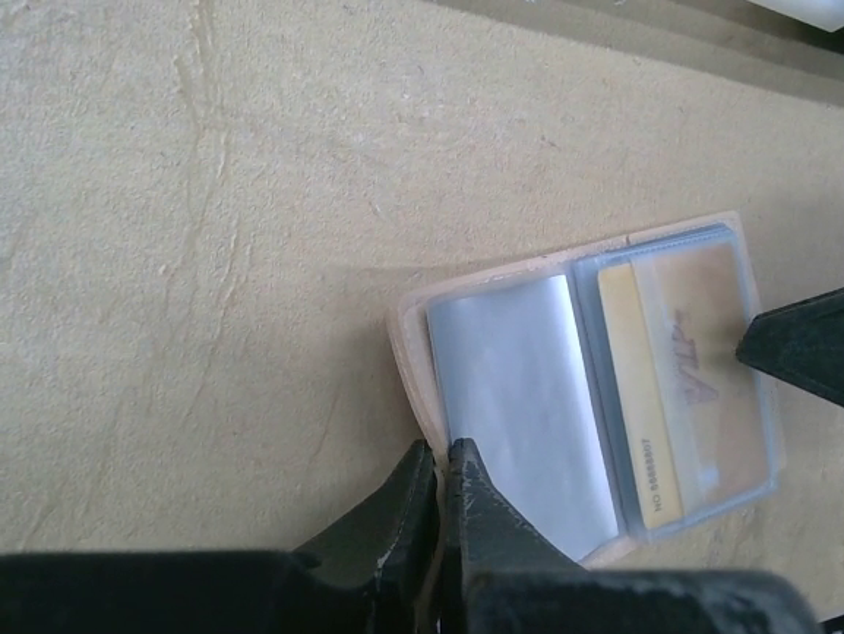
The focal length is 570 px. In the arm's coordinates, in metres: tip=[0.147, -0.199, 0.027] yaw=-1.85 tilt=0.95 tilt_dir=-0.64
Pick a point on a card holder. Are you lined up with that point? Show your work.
Card holder: pixel (606, 401)
Where the gripper would land if lowered vertically: (421, 445)
Error right in the picture ≈ 0.058 m
Error up in the picture ≈ 0.012 m
Picture right, in the arm's axes = (cos(yaw), sin(yaw)) = (cos(-1.85), sin(-1.85)) = (-0.276, -0.961)
Picture up, in the arm's axes = (-sin(yaw), cos(yaw)) = (0.961, -0.276)
Move = error right × picture right + error up × picture up = 0.058 × (-0.276, -0.961) + 0.012 × (0.961, -0.276) = (-0.004, -0.059) m
New position = tip + move = (0.147, -0.199) + (-0.004, -0.059) = (0.143, -0.258) m
Distance to move = √((-0.004)² + (-0.059)²) = 0.059 m
Lined up (within 0.02 m)? 0.059 ≥ 0.02, so no
